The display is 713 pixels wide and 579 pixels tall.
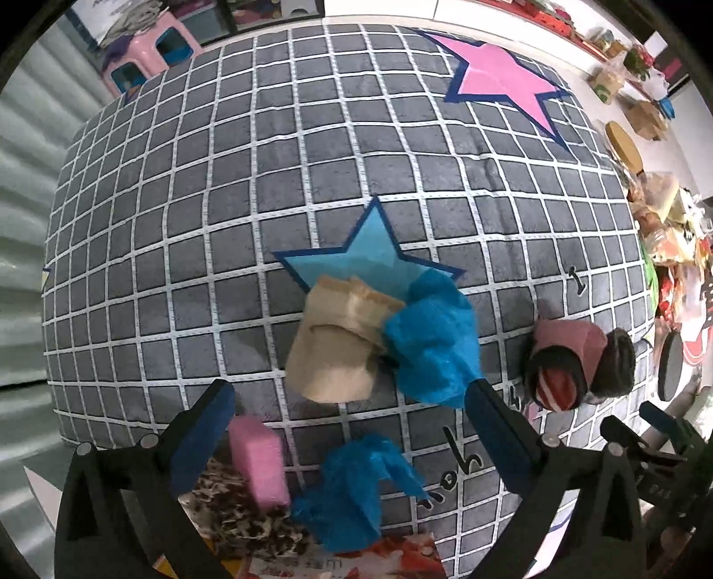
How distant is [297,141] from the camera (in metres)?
0.198

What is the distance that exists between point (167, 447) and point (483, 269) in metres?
0.215

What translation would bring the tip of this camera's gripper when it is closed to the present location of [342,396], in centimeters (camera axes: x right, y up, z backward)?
(-0.4, -1.8, -1.9)

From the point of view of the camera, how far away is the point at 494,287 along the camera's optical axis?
0.624 feet

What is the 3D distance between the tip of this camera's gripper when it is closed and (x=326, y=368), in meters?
0.020

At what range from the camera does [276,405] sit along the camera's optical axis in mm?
184

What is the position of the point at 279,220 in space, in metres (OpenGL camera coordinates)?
(-0.052, 0.062, -0.192)

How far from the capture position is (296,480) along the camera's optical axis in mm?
179

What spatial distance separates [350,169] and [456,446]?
23.0 cm

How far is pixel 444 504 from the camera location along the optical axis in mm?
177

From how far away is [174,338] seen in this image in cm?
18.6

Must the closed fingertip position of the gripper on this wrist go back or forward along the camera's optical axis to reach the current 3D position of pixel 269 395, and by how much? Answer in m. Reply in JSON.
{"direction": "forward", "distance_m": 0.054}

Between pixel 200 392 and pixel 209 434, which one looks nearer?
pixel 209 434

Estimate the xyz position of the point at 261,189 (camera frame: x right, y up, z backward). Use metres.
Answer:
(-0.070, 0.090, -0.194)

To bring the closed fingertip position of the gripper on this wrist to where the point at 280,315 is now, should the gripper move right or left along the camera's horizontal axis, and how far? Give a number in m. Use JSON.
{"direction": "left", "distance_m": 0.049}

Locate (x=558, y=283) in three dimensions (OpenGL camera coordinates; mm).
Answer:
(184, 18, -191)

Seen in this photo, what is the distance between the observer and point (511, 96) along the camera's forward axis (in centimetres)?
20.5

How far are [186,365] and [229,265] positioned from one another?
0.086m

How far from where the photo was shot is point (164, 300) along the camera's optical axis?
0.616 ft

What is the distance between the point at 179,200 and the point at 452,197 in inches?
9.02

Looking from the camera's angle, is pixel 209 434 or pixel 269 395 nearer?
pixel 209 434

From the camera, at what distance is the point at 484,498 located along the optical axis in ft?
0.582

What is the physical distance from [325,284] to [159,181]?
0.202 m

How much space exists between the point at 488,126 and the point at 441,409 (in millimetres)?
260
